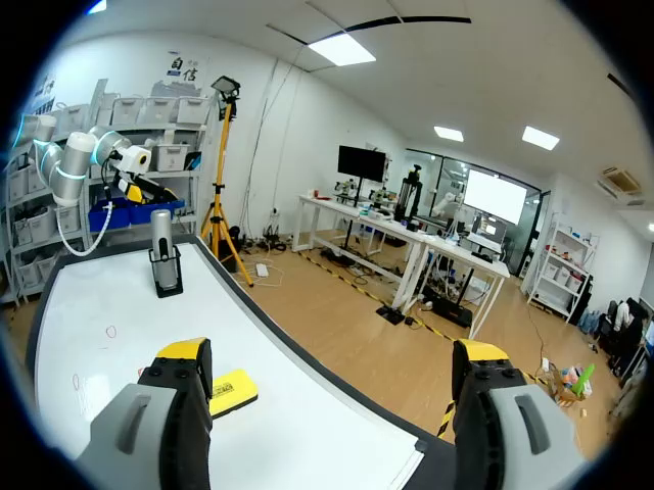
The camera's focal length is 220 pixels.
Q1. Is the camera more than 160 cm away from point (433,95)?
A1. Yes

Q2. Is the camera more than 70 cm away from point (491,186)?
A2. Yes

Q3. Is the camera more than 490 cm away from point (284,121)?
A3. No

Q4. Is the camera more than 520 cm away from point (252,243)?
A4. No

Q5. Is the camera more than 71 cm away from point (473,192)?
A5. Yes

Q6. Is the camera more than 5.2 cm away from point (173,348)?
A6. Yes

